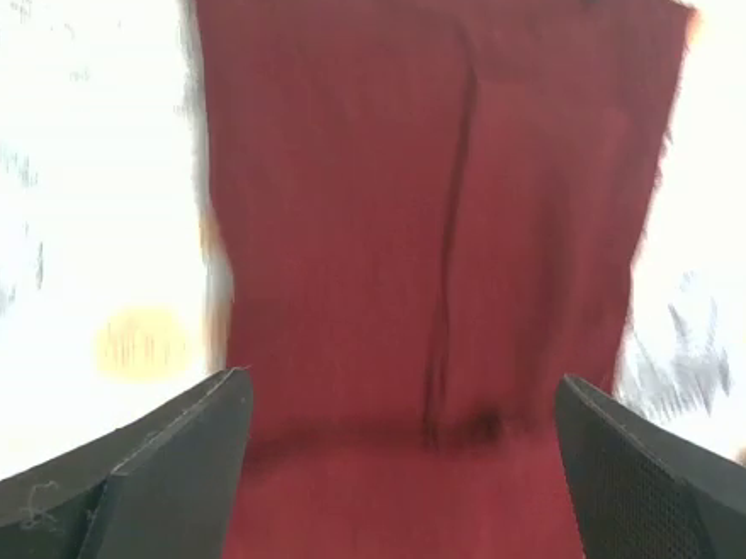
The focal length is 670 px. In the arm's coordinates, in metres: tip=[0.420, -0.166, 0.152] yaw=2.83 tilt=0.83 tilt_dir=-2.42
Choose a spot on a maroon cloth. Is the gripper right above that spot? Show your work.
Maroon cloth: pixel (437, 123)
Spot straight below the gripper: (232, 296)
Offset right in the image ~ 0.092 m
Offset up in the image ~ 0.071 m
Image right, in the arm's axes = (cos(yaw), sin(yaw)) = (cos(2.83), sin(2.83)) = (-0.952, 0.307)
Image up, in the arm's axes = (-sin(yaw), cos(yaw)) = (-0.307, -0.952)
Move = offset right * image right + offset up * image up = 0.092 * (-0.952, 0.307) + 0.071 * (-0.307, -0.952) = (-0.109, -0.039) m
Goal = tip + move = (0.420, -0.166) + (-0.109, -0.039) = (0.311, -0.205) m
Length of the move = sqrt((-0.109)**2 + (-0.039)**2) = 0.116 m
Lined up (within 0.02 m)? 0.116 >= 0.02, so no
